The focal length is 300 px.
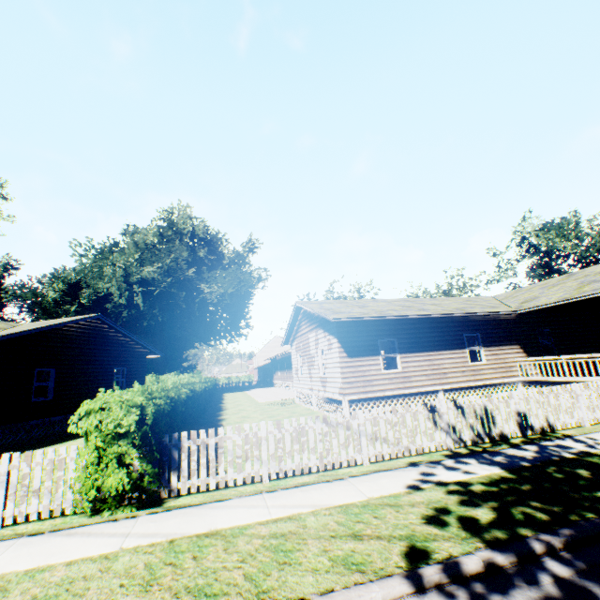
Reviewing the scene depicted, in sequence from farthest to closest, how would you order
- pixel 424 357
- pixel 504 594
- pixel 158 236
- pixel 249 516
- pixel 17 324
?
pixel 158 236 > pixel 17 324 > pixel 424 357 > pixel 249 516 > pixel 504 594

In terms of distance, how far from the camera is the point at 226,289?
4003cm

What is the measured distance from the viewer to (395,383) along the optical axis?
1428 centimetres

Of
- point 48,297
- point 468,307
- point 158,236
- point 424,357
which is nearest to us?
point 424,357

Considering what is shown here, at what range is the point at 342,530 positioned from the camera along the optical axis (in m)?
4.38

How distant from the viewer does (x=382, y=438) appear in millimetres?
7680

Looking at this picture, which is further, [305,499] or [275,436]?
[275,436]

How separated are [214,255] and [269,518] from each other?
43.7 m

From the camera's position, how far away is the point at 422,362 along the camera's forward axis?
1489cm

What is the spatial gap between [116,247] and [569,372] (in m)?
59.2

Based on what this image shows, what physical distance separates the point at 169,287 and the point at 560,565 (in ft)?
137

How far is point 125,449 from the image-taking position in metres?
5.79

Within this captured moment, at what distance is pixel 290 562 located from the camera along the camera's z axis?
374cm

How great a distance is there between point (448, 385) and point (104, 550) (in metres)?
14.6

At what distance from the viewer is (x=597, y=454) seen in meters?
6.58

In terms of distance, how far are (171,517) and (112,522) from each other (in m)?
1.02

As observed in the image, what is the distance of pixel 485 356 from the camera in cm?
1585

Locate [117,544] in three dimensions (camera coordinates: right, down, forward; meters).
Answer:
(-2.75, 3.69, 4.53)

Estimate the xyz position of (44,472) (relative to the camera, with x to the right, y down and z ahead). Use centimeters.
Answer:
(-781, 529, 917)

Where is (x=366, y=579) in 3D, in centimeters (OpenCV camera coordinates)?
(73, 311, 333)

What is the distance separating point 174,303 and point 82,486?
34.4 m

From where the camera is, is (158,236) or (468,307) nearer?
(468,307)

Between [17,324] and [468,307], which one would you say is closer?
[468,307]
